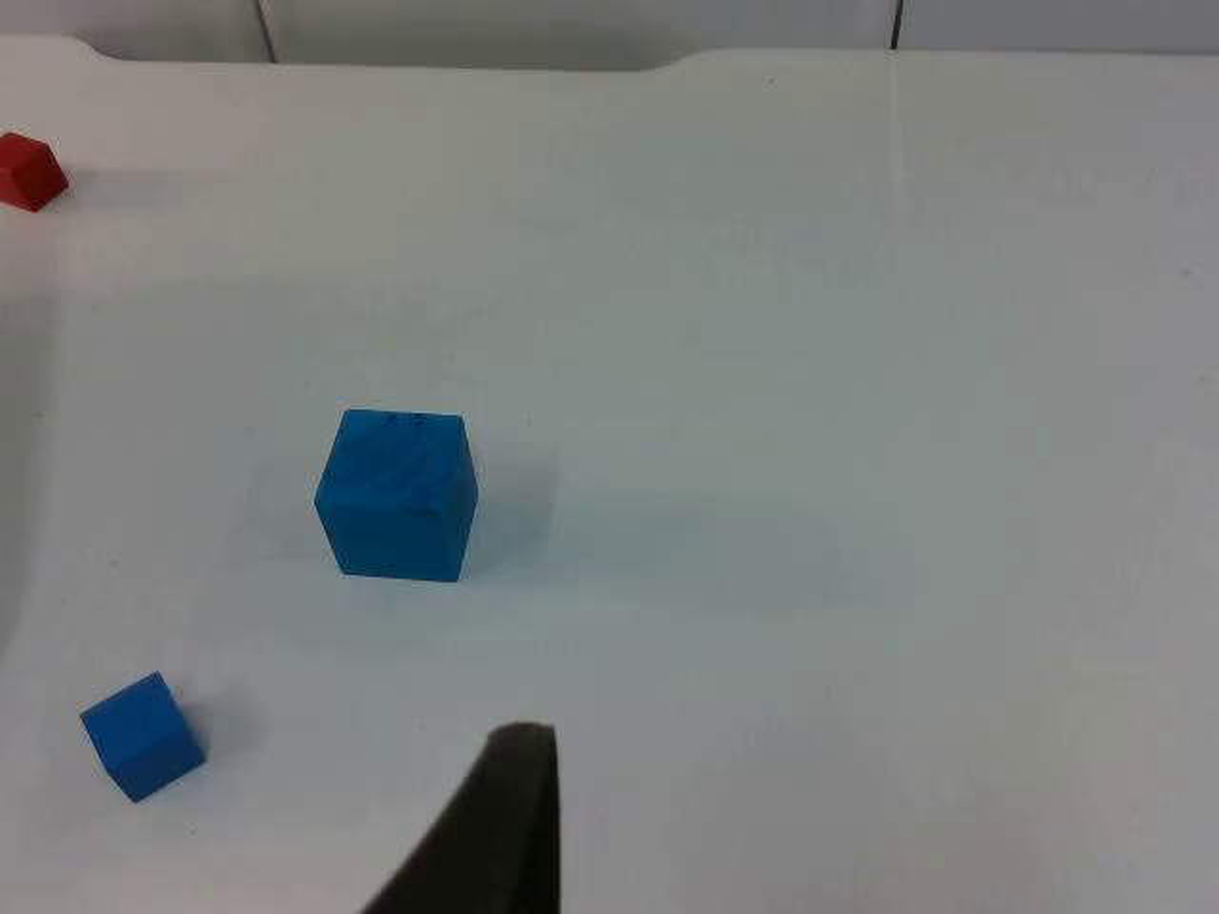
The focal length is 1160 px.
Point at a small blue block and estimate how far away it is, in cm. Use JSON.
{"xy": [395, 499], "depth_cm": 43.7}
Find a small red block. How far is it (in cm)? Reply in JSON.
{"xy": [31, 176], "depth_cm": 63.6}
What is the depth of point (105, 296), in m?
0.597
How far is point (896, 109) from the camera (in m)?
0.675
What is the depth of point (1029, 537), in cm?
47.4
